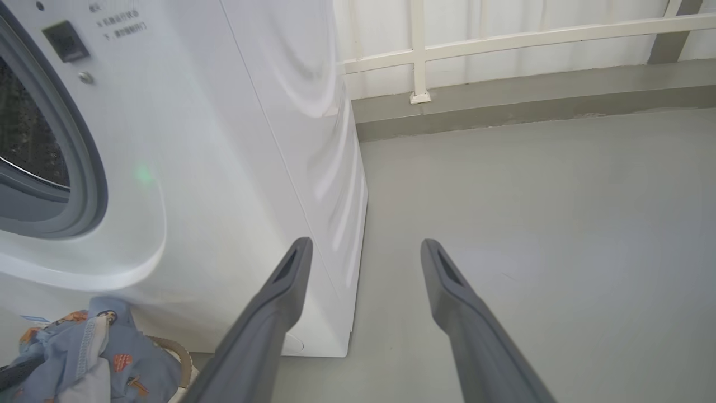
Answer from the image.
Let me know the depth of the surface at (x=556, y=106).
Approximately 79.9 cm
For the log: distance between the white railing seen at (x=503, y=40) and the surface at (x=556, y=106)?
Approximately 25.4 cm
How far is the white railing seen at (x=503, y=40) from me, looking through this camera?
Approximately 78.9 cm
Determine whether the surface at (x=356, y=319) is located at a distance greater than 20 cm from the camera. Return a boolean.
True
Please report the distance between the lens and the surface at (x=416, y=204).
Approximately 65.2 cm
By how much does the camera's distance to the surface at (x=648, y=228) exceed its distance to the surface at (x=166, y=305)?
Approximately 13.0 cm
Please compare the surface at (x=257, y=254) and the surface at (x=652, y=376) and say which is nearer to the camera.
The surface at (x=257, y=254)
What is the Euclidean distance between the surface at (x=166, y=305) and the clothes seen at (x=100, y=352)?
Approximately 7.8 cm
